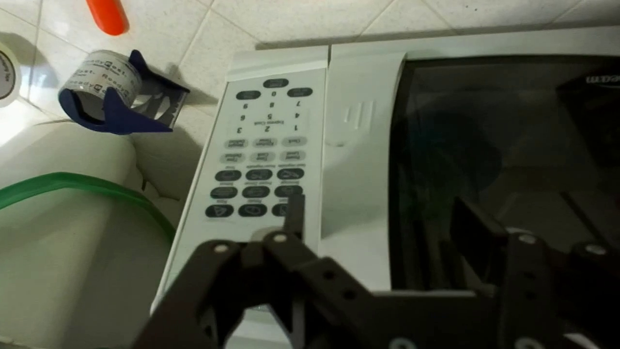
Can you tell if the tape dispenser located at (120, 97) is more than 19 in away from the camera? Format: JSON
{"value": false}
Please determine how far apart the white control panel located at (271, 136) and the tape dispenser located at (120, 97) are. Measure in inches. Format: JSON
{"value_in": 6.2}
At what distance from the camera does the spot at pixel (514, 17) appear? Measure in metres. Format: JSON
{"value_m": 0.278}
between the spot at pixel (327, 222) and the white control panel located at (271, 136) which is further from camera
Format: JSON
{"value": "white control panel located at (271, 136)"}
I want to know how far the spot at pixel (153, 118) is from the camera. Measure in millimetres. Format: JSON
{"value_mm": 326}
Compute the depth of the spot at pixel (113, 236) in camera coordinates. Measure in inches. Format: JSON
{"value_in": 14.4}
